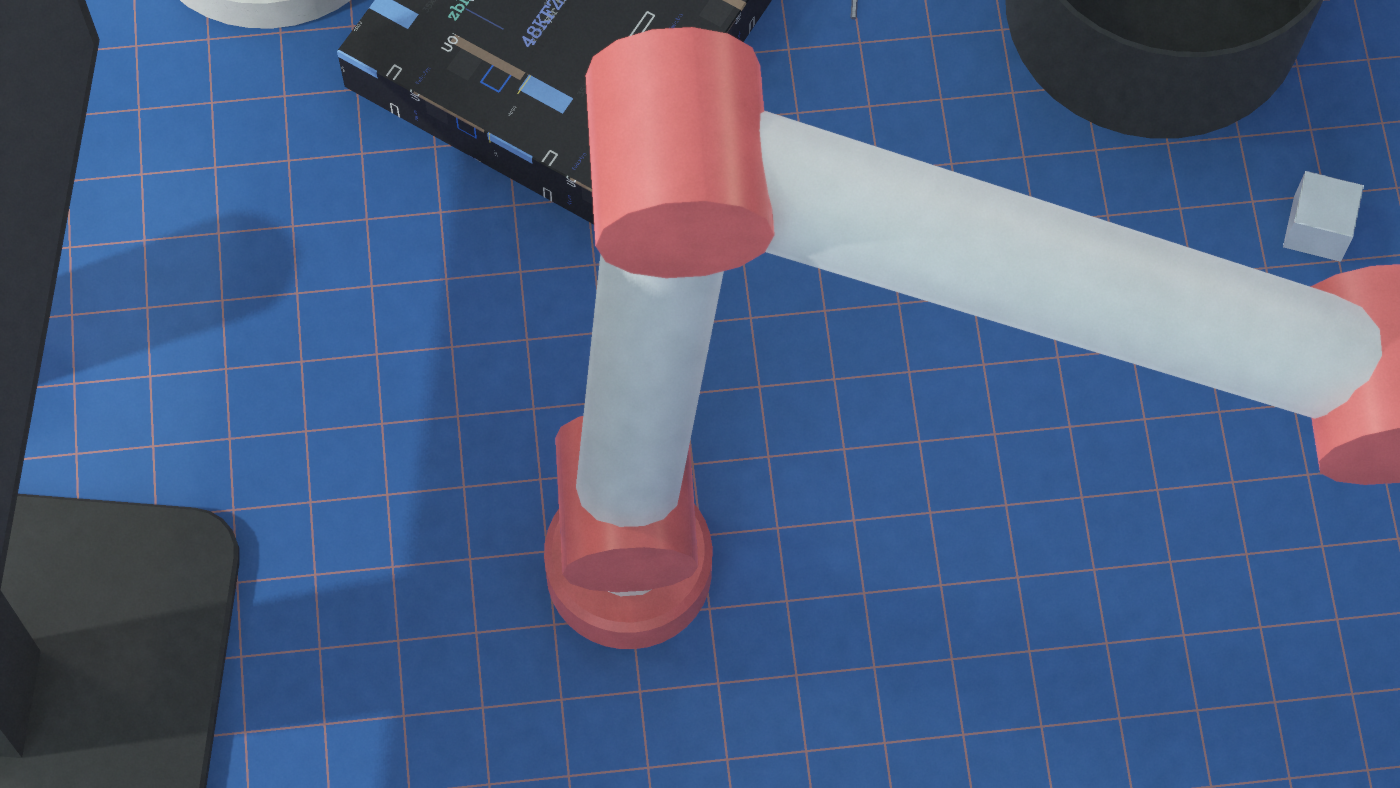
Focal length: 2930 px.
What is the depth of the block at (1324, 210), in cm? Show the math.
True size ~ 4.2 cm
Endpoints: (1314, 254), (1333, 178)
Size in the image = sqrt((1333 - 1314)**2 + (254 - 178)**2) = 78 px
Distance = focal length * true size / size in the image = 2930 * 4.2 / 78 = 157.8 cm
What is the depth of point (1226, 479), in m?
1.510
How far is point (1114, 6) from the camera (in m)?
1.612
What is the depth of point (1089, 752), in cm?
145.4
